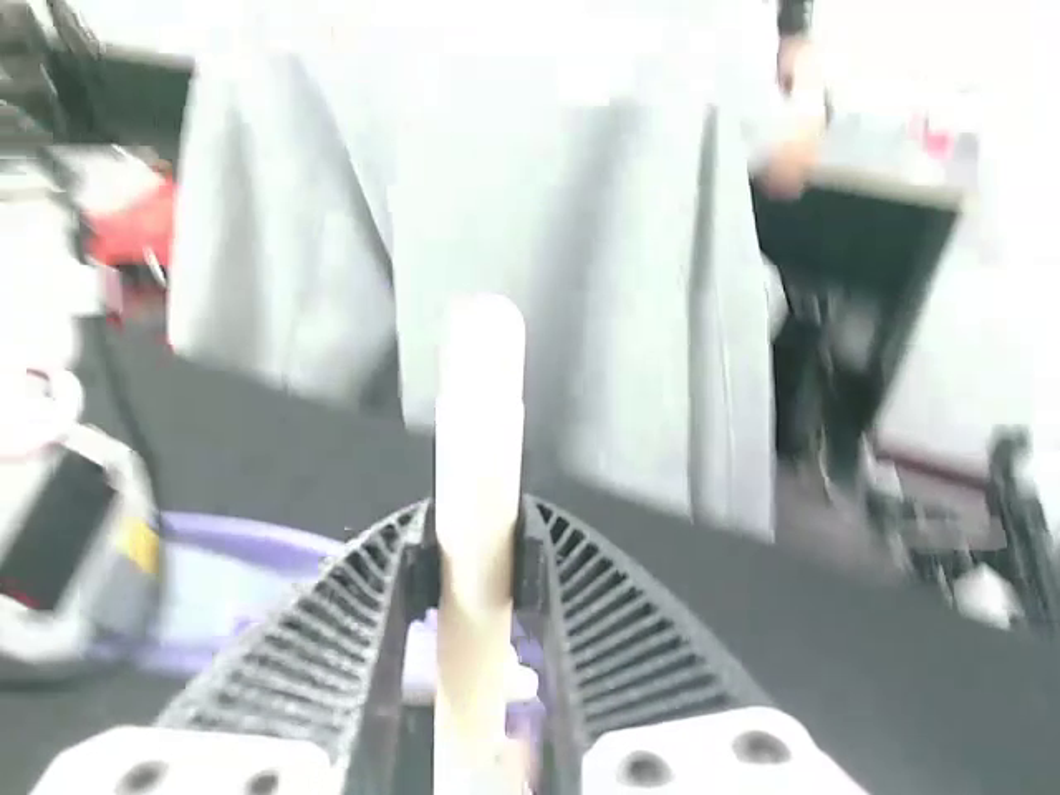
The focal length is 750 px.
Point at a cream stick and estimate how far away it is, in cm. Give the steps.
Pixel: (466, 497)
Edges: (439, 544), (512, 546)
Span in pixels = sqrt((512 - 439)^2 + (546 - 544)^2) = 73 px
Real span: about 1.2 cm
Depth = focal length * real span / span in pixels = 750 * 1.2 / 73 = 12.3 cm
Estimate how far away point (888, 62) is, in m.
1.277
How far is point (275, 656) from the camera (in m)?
0.092
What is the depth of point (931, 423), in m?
1.501
